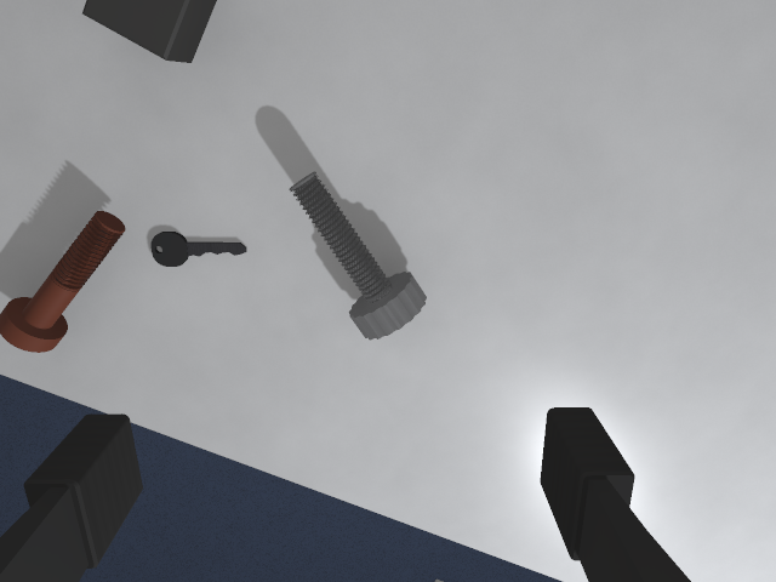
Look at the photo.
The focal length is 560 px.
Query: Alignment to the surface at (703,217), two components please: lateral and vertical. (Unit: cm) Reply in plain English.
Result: Go 17.8 cm to the right and 1.0 cm up.
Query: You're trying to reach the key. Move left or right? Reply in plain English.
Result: Left, judging by the image.
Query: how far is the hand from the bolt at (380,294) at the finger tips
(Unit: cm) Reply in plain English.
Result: About 16.0 cm straight-line.
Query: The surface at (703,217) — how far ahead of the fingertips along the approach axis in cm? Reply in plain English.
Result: Estimated 18.5 cm.
